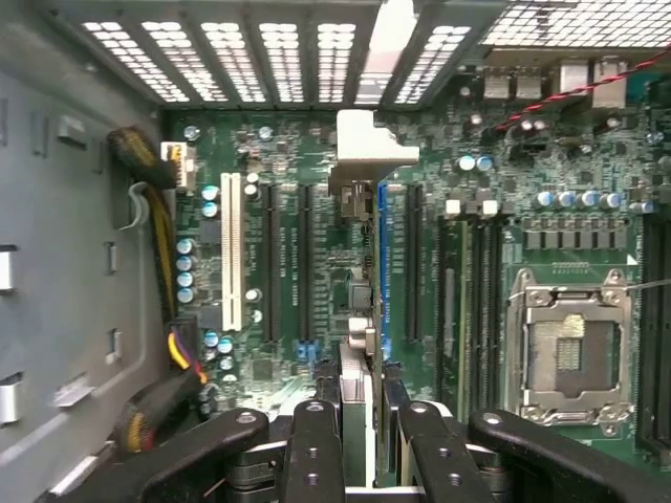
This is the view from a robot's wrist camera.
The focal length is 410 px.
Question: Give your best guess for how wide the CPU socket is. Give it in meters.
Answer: About 0.076m, judging by the image.

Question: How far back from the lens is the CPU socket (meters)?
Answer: Depth: 0.242m.

